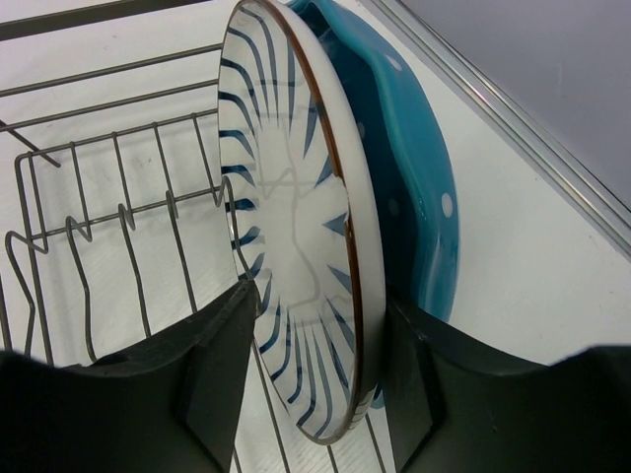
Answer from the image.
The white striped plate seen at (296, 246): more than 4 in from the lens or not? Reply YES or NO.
YES
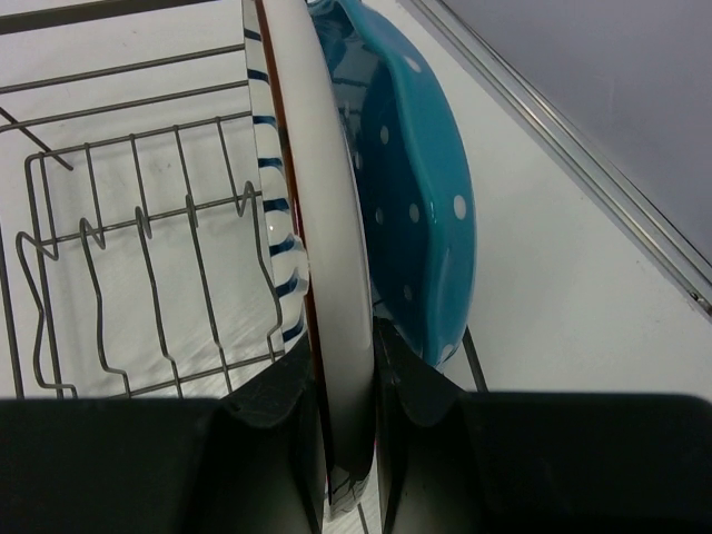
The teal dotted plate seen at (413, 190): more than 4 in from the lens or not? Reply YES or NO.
YES
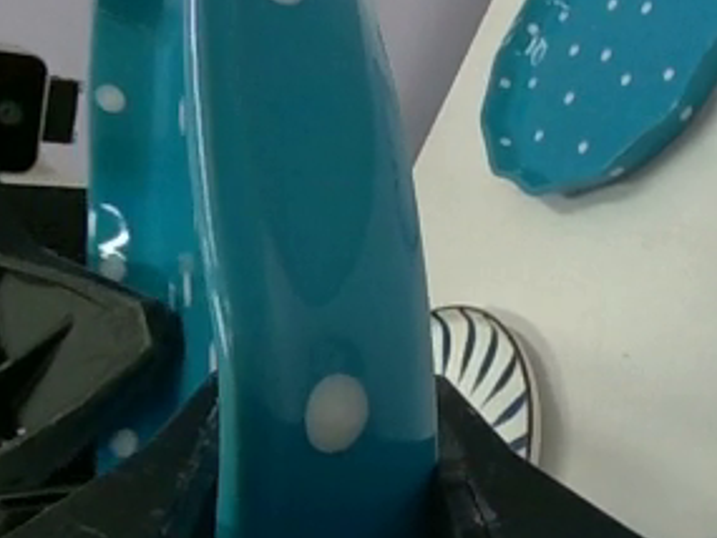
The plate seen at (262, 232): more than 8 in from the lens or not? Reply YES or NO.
NO
